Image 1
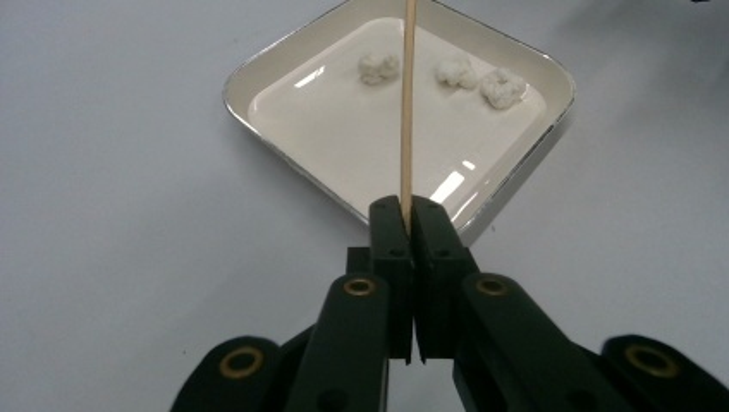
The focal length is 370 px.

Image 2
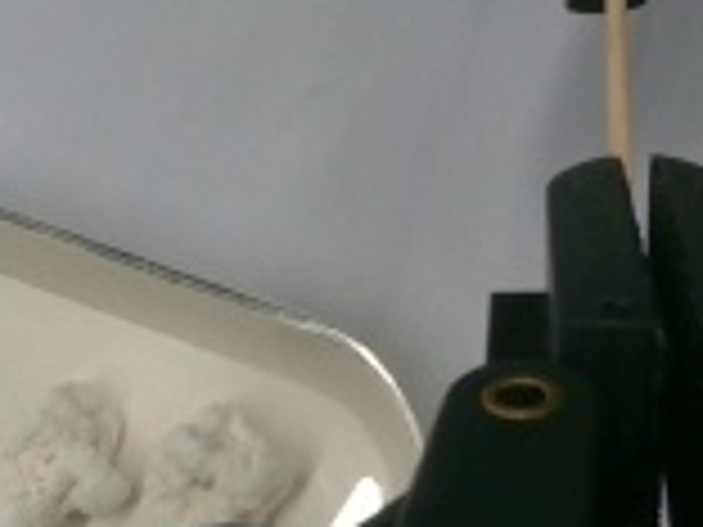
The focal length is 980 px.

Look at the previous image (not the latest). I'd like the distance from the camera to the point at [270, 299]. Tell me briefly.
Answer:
Estimated at 15.5 cm.
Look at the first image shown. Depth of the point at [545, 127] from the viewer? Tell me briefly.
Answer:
It's about 20.0 cm away.
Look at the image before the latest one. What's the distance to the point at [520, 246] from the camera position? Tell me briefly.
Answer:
Estimated at 16.8 cm.
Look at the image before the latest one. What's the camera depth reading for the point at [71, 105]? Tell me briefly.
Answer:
About 21.2 cm from the camera.
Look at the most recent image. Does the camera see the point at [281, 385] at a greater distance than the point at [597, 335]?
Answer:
yes
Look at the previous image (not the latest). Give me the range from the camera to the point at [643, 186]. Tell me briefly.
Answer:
It's about 18.6 cm away.
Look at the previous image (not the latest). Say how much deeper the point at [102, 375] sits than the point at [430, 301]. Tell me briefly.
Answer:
Just about 6.4 cm.
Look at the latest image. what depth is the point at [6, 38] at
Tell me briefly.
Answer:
21.8 cm or so.
